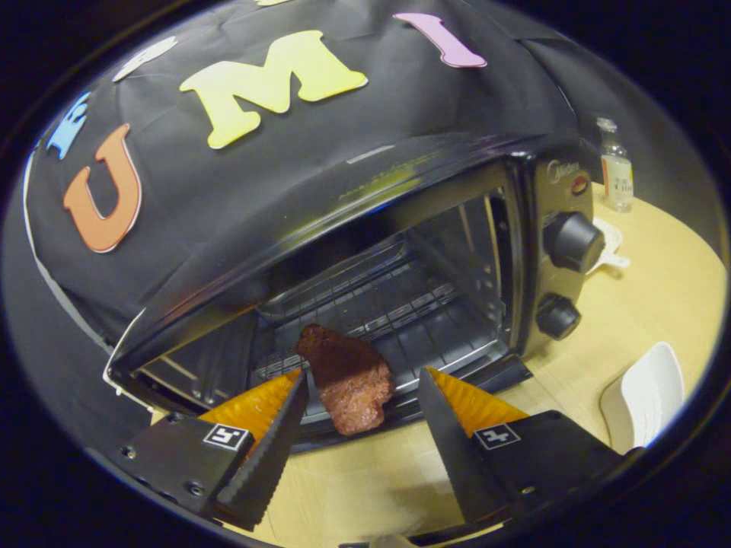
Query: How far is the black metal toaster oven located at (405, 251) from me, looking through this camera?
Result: approximately 32.1cm
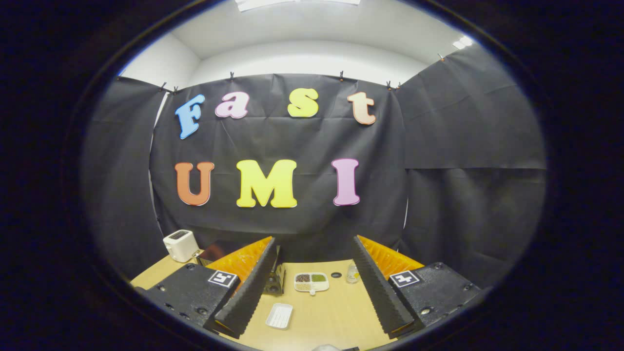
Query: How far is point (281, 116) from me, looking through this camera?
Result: approximately 88.1cm
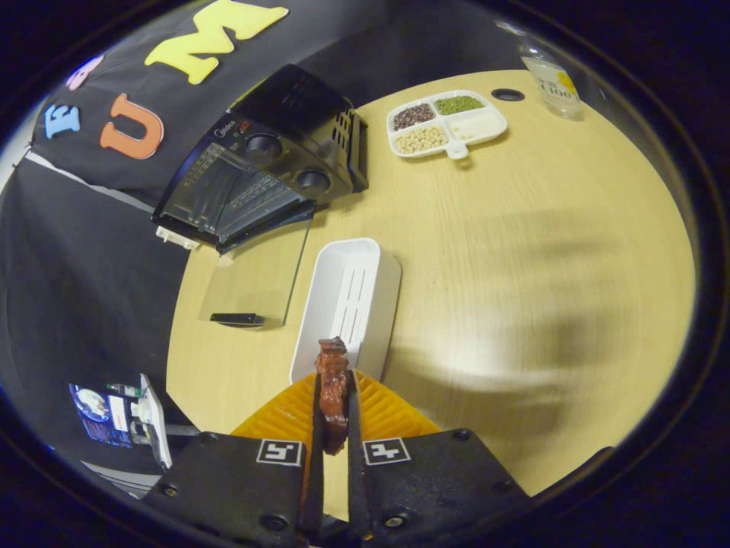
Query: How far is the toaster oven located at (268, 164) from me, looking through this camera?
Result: approximately 22.1cm
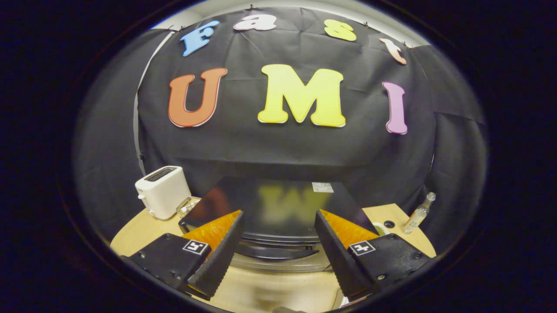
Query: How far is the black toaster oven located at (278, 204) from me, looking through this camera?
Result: approximately 25.8cm
